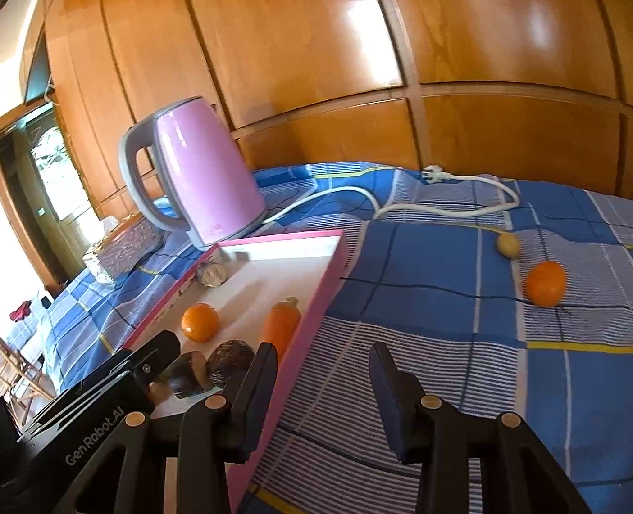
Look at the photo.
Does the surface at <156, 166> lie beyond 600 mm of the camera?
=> No
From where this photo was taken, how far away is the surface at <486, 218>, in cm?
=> 28.9 cm
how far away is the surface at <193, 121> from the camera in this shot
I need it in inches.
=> 13.5 in
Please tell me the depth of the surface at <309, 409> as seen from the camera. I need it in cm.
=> 16.6 cm
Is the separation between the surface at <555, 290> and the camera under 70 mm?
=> No
